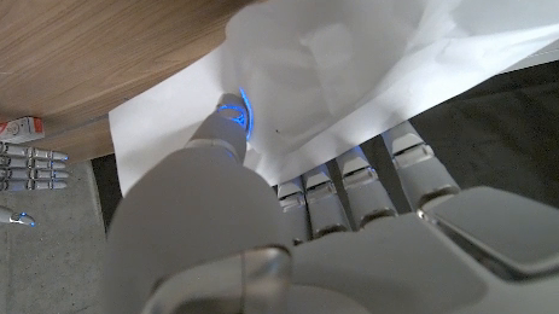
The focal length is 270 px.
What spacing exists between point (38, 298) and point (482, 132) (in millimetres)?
1414

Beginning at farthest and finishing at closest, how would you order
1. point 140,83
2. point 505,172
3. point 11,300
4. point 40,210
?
point 40,210
point 11,300
point 505,172
point 140,83

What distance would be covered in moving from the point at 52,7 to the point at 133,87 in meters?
0.210

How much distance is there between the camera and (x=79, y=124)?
625 millimetres

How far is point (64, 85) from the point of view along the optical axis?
0.441 m

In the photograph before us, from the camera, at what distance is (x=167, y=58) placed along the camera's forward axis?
417 millimetres

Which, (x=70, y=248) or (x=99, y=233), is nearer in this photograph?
(x=70, y=248)

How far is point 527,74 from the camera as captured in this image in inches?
25.91

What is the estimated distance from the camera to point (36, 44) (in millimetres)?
332

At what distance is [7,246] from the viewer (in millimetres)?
791

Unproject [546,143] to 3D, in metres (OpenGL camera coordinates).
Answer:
(0.590, 0.027, -0.645)

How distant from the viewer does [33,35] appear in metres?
0.319

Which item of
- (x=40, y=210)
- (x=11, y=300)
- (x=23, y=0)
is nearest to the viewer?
(x=23, y=0)

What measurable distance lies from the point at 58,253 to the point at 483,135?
54.61 inches

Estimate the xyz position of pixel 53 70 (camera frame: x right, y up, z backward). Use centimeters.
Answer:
(-35.3, 12.3, -39.5)

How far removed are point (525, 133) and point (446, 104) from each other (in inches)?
6.67

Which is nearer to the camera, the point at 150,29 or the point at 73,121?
the point at 150,29

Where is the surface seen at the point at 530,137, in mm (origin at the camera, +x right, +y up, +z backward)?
(564, 40, -653)

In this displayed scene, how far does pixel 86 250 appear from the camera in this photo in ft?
3.378

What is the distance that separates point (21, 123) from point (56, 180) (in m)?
0.136

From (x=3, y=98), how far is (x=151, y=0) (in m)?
0.383

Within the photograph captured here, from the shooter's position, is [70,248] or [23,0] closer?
[23,0]

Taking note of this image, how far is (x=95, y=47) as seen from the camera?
1.183ft
